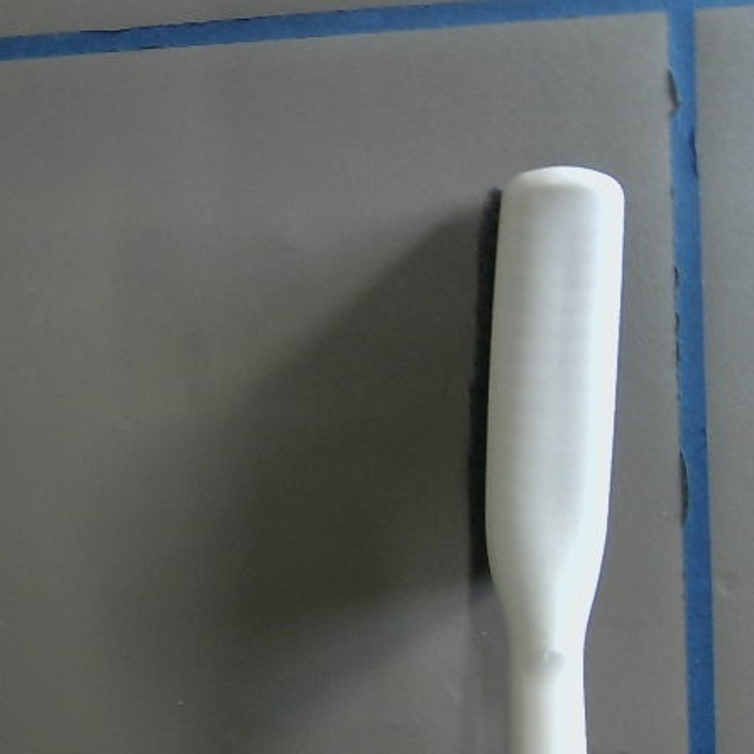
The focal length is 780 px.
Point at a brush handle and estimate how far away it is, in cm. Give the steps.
Pixel: (560, 220)
Opposite edges: (488, 457), (609, 463)
Span in pixels = sqrt((609 - 488)^2 + (463 - 457)^2) = 121 px
Actual span ≈ 3.9 cm
Depth = focal length * actual span / span in pixels = 780 * 3.9 / 121 = 25.1 cm
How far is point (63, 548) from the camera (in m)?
0.331
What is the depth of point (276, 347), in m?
0.321
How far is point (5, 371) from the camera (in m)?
0.335
